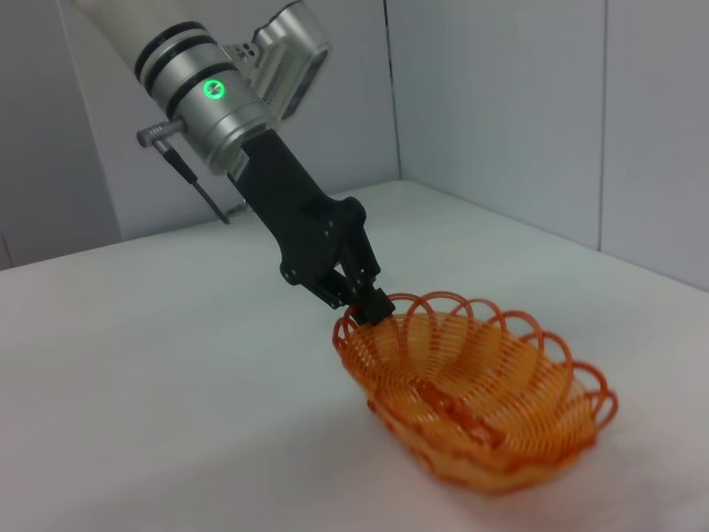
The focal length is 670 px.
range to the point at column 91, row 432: 17.5in
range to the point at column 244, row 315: 22.9in
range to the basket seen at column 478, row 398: 16.3in
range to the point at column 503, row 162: 29.9in
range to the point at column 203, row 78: 15.3in
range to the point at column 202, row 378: 19.3in
